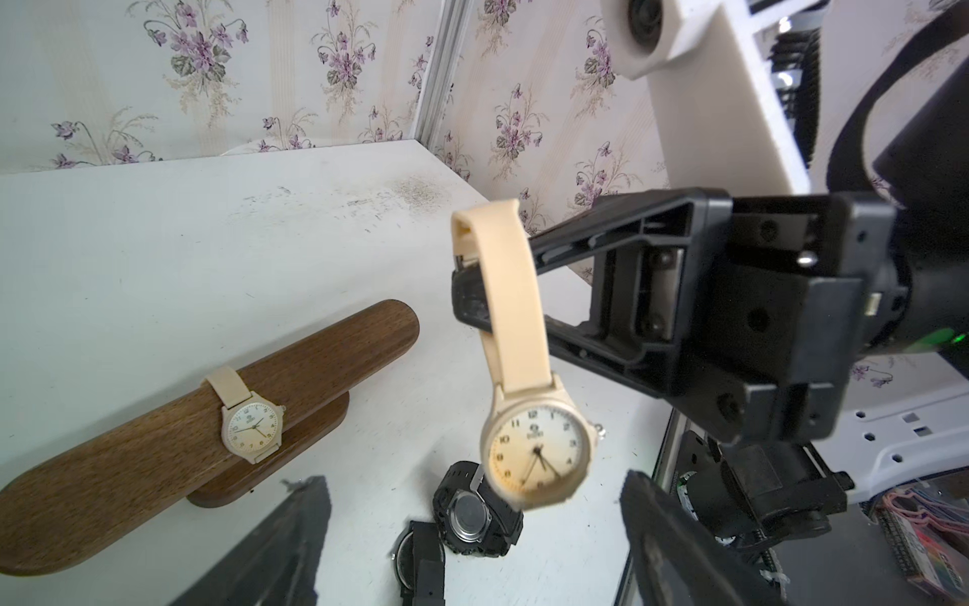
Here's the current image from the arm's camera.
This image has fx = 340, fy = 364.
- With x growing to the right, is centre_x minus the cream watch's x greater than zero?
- Yes
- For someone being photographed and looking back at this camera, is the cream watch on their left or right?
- Right
